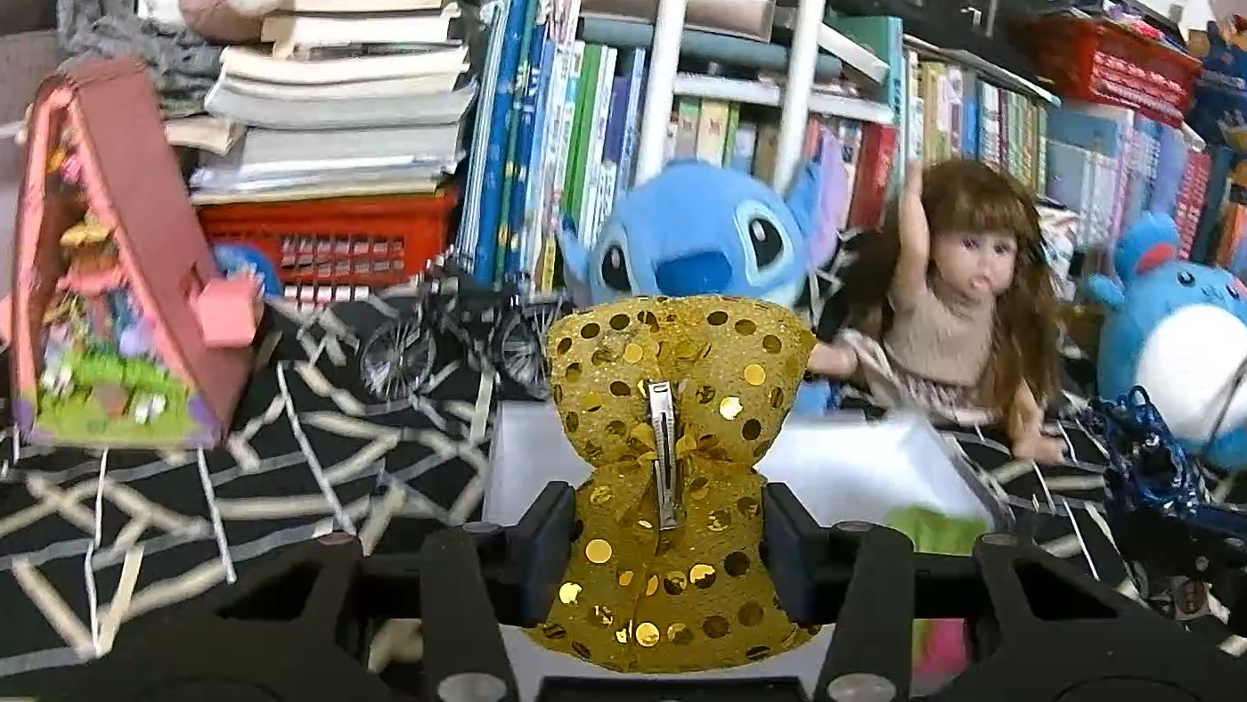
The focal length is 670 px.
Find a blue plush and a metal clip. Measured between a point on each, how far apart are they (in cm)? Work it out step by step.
Blue plush: at (1187, 336), depth ≈ 48.8 cm
Metal clip: at (663, 400), depth ≈ 15.5 cm
Offset in the image plane ≈ 48.9 cm
Depth offset = 48.8 − 15.5 = 33.3 cm
Total distance = √(offset in the image plane² + depth offset²) = √(48.9² + 33.3²) = 59.2 cm
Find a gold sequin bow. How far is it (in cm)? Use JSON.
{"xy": [682, 598], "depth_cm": 13.8}
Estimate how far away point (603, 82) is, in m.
0.498
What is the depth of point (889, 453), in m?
0.465
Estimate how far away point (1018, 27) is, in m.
0.727
